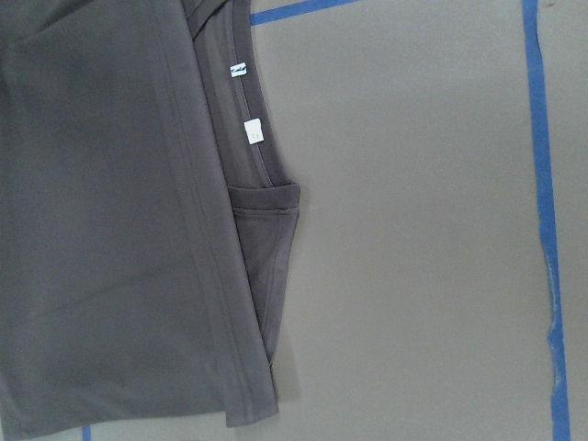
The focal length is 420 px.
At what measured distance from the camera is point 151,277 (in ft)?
1.23

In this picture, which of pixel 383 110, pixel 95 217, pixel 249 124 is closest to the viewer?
pixel 383 110

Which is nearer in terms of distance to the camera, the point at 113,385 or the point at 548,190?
the point at 548,190

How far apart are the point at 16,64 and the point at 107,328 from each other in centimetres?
28.4

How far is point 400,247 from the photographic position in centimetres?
30.9

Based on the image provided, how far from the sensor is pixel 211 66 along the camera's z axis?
0.36m

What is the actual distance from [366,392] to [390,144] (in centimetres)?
18.4

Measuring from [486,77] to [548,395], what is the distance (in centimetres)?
21.6

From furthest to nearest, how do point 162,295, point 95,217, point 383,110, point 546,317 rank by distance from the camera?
point 95,217 > point 162,295 > point 383,110 > point 546,317

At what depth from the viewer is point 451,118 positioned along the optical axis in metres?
0.30

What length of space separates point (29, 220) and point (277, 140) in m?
0.27

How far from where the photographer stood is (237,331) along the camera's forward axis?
34.7 centimetres

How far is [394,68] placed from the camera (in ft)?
1.03

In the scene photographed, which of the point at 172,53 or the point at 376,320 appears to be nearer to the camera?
the point at 376,320

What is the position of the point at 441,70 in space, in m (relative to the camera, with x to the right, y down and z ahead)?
(0.104, -0.106, 0.302)

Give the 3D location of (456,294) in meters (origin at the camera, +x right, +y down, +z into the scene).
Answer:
(0.112, 0.052, 0.296)

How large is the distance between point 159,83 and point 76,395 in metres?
0.30

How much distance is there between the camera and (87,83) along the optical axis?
0.40 m

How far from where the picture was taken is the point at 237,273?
34.8 cm

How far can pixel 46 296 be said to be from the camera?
0.41 m

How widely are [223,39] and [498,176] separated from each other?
241 mm

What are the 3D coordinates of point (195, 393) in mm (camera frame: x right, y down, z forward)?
(-84, 147, 357)
